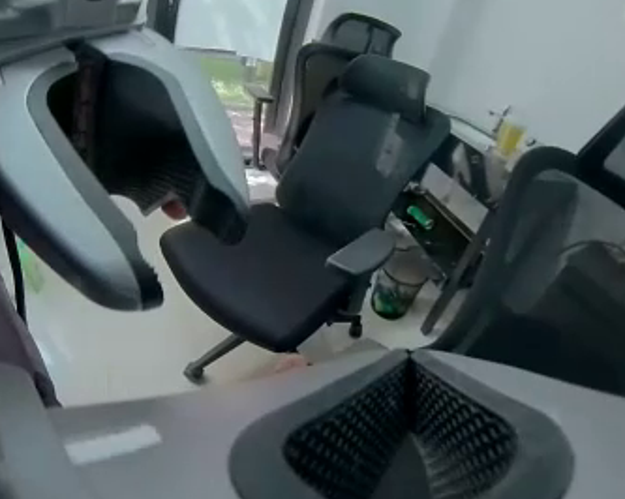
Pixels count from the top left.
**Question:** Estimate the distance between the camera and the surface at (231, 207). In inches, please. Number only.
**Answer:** 4.7

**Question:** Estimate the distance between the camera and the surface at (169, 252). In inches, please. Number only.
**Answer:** 30.6

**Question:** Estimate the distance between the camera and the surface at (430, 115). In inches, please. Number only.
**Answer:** 32.4

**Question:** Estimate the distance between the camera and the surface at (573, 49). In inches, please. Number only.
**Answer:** 25.6

